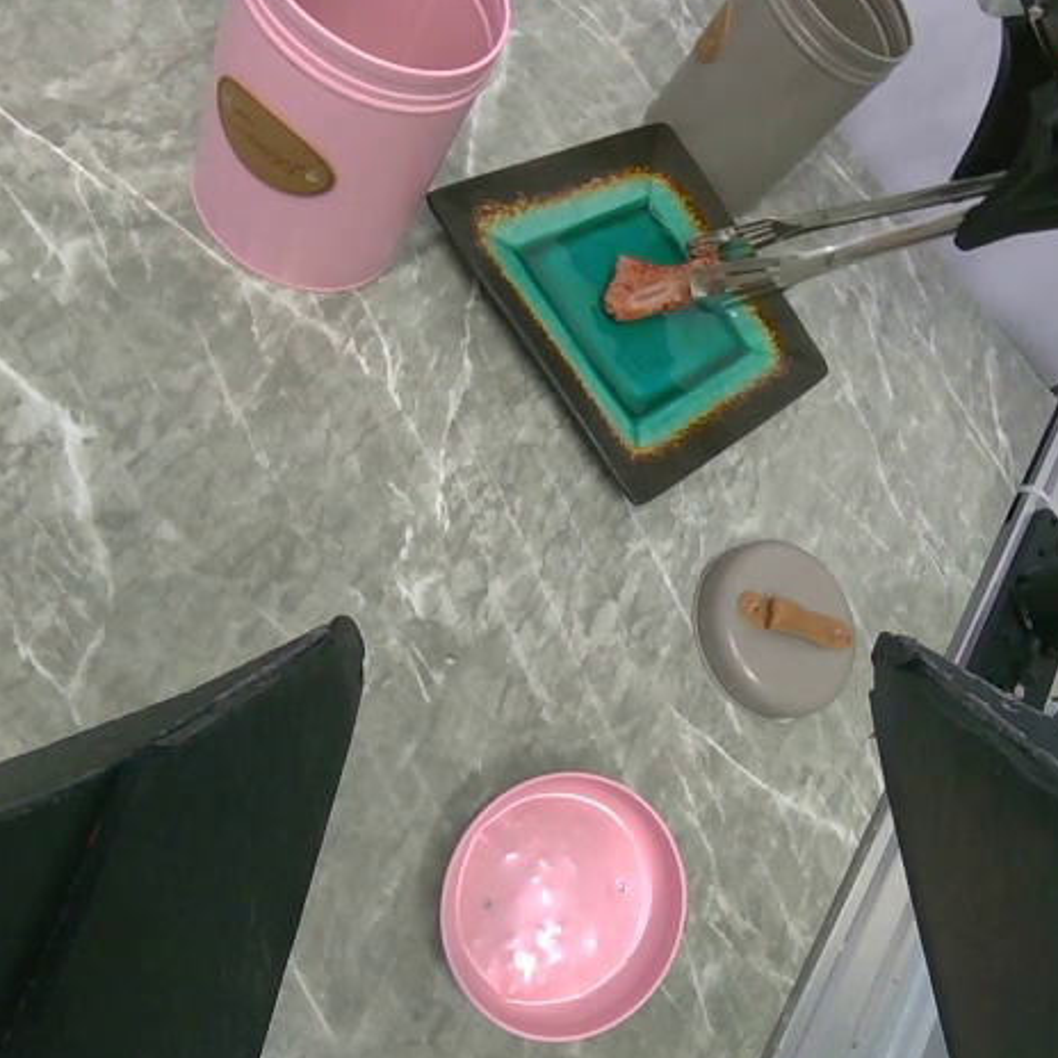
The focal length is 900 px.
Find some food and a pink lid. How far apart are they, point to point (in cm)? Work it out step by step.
Food: at (644, 288), depth: about 54.5 cm
Pink lid: at (564, 908), depth: about 41.2 cm
Difference in the image plane: about 32.7 cm
Depth difference = 54.5 - 41.2 = 13.3 cm
Straight-line distance = sqrt(difference in the image plane^2 + depth difference^2) = sqrt(32.7^2 + 13.3^2) = 35.3 cm
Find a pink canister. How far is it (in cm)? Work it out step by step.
Pixel: (340, 99)
Edge pixels: (208, 98), (449, 149)
Size in the image = sqrt((449 - 208)^2 + (149 - 98)^2) = 246 px
Physical size: about 10.1 cm
Distance = focal length * physical size / size in the image = 900 * 10.1 / 246 = 37.0 cm
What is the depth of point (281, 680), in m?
0.120
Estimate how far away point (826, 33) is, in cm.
51.5
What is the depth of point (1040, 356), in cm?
85.9
